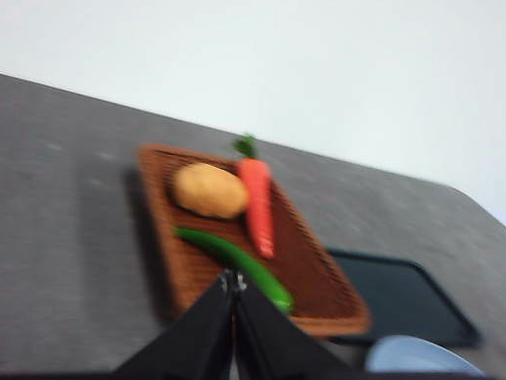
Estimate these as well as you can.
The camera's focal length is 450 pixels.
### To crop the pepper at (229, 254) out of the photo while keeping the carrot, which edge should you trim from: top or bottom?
bottom

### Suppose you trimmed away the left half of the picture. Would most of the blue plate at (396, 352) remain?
yes

